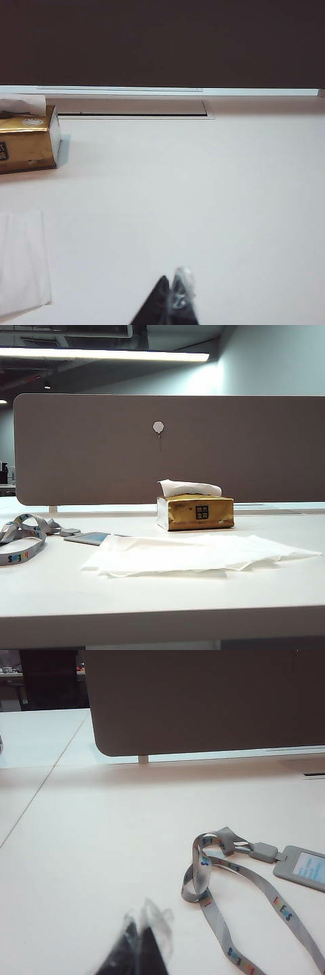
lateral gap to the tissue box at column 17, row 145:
left by 23 cm
